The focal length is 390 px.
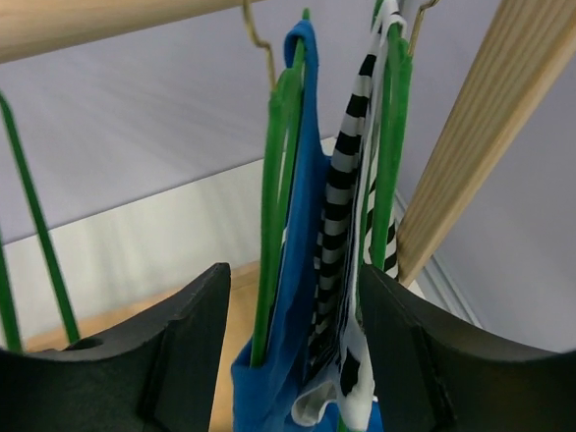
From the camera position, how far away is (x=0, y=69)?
1.472 ft

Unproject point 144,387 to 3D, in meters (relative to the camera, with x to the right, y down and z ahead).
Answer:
(-0.026, 0.031, 0.068)

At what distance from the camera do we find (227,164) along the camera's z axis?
0.749m

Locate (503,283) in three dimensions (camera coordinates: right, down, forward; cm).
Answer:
(30.9, 9.6, 53.8)

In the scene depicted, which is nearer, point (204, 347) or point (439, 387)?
point (439, 387)

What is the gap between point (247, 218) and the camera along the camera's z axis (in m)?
0.712

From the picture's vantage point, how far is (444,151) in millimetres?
297

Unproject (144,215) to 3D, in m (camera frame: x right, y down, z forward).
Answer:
(-0.265, -0.001, 0.721)

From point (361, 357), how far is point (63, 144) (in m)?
0.559

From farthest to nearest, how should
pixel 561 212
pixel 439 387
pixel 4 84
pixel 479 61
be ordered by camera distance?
1. pixel 4 84
2. pixel 561 212
3. pixel 479 61
4. pixel 439 387

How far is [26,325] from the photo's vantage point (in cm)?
62.6

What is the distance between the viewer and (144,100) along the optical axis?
1.828 ft

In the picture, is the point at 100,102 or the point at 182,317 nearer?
the point at 182,317

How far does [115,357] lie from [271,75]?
1.925 feet

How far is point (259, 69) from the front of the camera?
1.924ft

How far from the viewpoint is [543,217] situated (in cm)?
43.3

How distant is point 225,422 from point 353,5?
24.62 inches

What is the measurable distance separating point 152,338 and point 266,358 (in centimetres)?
10.7

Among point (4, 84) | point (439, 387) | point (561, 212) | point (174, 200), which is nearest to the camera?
point (439, 387)

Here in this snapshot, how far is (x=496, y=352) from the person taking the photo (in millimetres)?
63

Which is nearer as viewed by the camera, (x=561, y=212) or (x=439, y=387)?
(x=439, y=387)

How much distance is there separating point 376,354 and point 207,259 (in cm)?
58.1

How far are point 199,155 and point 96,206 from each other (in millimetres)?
211
